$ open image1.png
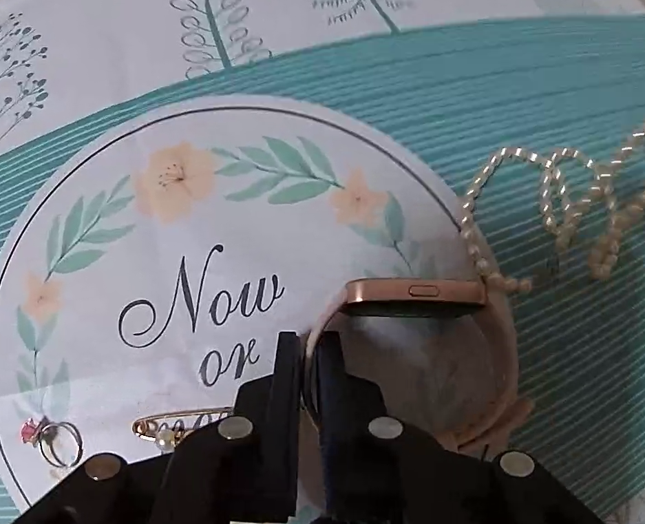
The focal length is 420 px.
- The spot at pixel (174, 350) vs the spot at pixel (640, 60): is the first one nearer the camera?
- Yes
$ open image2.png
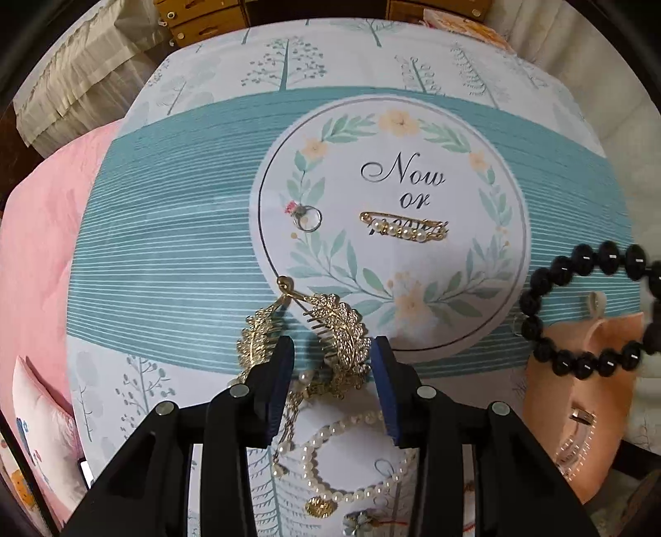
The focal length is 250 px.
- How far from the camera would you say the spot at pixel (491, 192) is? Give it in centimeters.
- 15.2 cm
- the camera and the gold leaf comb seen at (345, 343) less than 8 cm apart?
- No
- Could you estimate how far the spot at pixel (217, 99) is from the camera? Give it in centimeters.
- 18.2 cm
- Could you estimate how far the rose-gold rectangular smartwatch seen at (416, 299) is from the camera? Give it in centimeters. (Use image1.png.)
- 11.2 cm
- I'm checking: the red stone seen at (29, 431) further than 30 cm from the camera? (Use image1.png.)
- No
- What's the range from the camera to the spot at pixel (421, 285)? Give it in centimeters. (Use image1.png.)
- 11.2 cm
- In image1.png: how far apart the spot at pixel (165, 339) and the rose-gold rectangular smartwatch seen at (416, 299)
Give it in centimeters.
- 8.2 cm
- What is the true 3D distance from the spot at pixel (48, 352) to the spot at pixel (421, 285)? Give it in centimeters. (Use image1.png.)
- 13.1 cm
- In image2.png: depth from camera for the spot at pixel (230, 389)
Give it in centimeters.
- 7.8 cm
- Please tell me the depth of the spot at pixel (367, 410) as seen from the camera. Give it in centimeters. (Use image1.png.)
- 8.8 cm
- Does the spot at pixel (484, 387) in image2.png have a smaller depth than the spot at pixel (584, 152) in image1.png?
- Yes
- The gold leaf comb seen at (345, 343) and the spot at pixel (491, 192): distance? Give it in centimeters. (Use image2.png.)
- 15.0 cm
